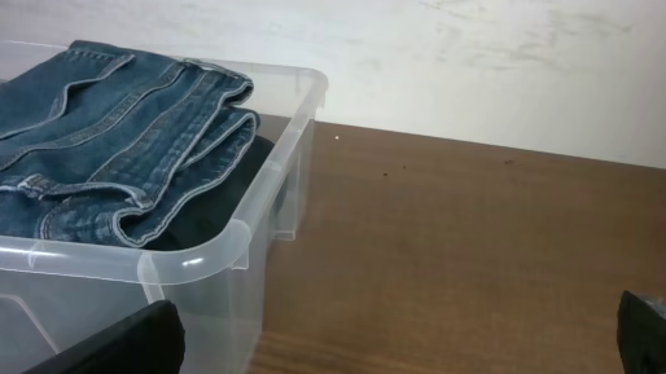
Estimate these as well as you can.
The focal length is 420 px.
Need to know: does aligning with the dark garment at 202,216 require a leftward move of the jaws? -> yes
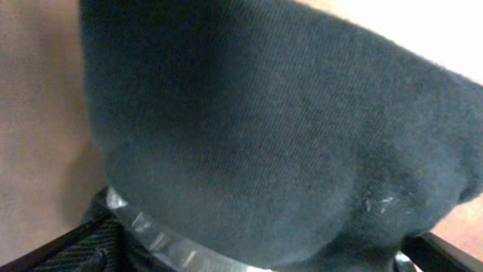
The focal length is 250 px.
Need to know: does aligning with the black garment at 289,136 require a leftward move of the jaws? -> no
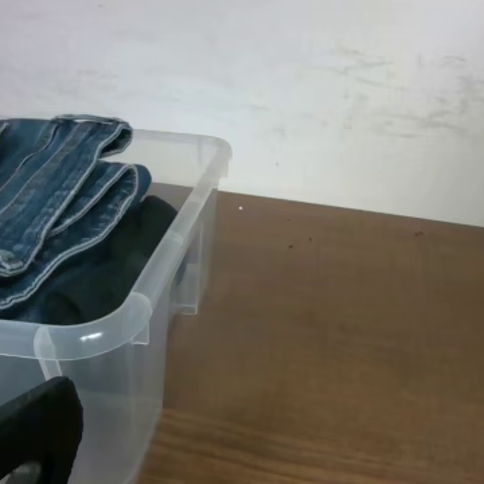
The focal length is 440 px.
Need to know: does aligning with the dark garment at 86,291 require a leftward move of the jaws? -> yes
